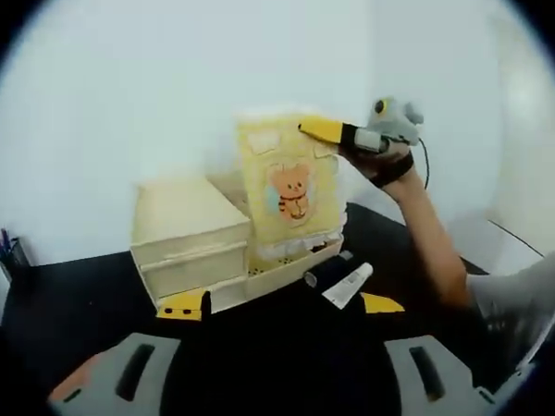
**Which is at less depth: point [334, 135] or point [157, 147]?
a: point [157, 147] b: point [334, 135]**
b

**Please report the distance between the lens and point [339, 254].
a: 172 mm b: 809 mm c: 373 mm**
c

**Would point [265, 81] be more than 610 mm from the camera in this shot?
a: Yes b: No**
b

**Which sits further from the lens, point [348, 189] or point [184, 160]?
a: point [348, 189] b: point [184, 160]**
a

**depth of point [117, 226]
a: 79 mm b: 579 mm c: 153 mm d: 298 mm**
d

